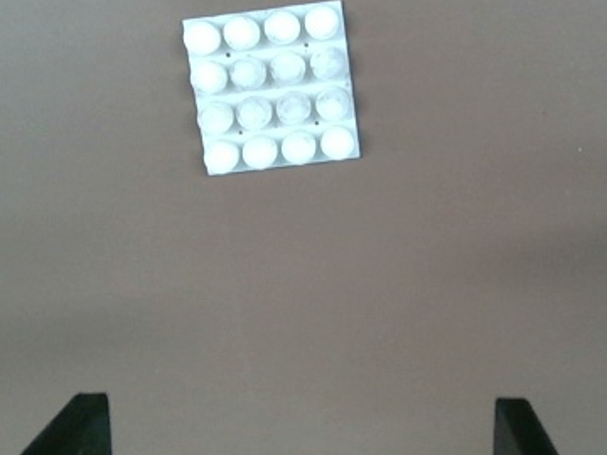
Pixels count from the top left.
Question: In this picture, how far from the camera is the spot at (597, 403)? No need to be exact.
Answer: approx. 58 centimeters

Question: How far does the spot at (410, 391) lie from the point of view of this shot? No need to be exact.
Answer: approx. 59 centimeters

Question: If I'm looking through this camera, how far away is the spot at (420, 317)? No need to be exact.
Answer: approx. 57 centimeters

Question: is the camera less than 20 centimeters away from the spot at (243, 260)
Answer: no

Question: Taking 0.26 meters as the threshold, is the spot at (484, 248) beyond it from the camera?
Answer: yes

